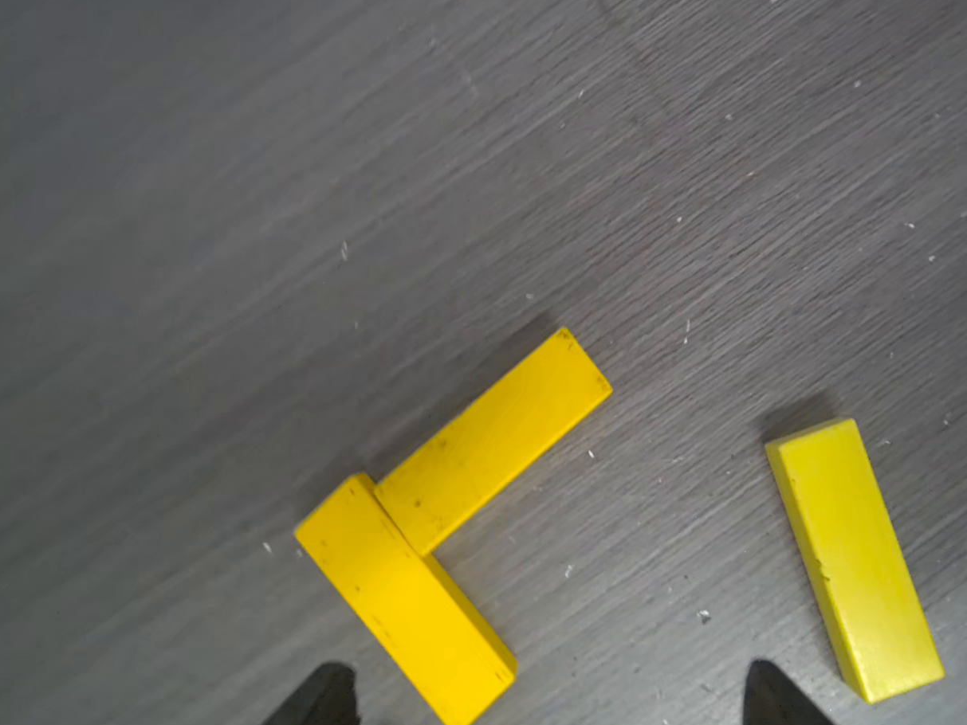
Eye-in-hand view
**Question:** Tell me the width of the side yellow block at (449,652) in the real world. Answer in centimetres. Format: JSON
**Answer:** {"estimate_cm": 3.1}

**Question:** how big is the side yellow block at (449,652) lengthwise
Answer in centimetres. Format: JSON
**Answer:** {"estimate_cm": 8.7}

